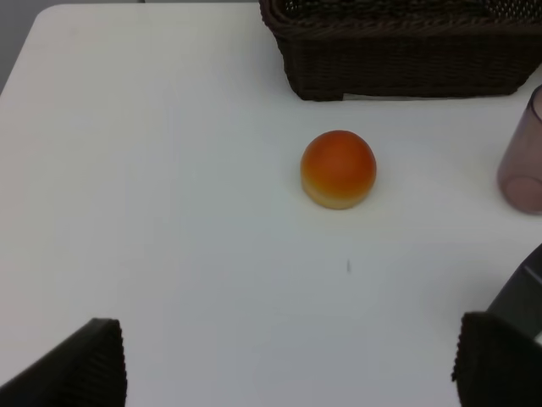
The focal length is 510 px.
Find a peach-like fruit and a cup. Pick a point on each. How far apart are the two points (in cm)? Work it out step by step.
Peach-like fruit: at (338, 168), depth ≈ 42.4 cm
Cup: at (522, 161), depth ≈ 41.1 cm
Difference in the image plane ≈ 14.4 cm
Depth difference = 42.4 - 41.1 = 1.3 cm
Total distance = √(difference in the image plane² + depth difference²) = √(14.4² + 1.3²) = 14.5 cm
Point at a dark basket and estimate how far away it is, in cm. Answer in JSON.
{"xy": [406, 51], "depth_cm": 46.3}
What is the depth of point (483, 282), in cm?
41.4
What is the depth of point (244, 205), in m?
0.45
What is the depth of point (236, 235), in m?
0.44
